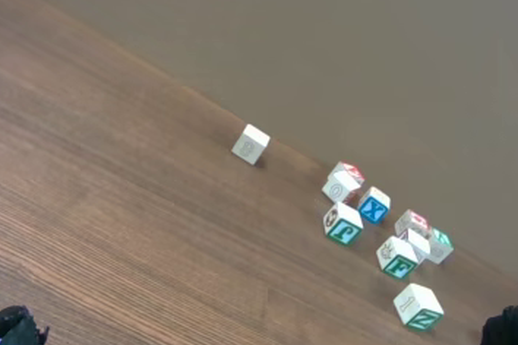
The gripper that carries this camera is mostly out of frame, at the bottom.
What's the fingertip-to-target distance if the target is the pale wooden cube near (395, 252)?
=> 17.4 inches
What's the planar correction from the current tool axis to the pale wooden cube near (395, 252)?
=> Right by 5.3 inches, then down by 9.4 inches
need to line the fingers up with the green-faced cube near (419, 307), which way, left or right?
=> Right
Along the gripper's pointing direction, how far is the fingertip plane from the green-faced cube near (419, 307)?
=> 10.8 inches
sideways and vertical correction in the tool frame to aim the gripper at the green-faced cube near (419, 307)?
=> Right by 5.6 inches, then down by 9.8 inches
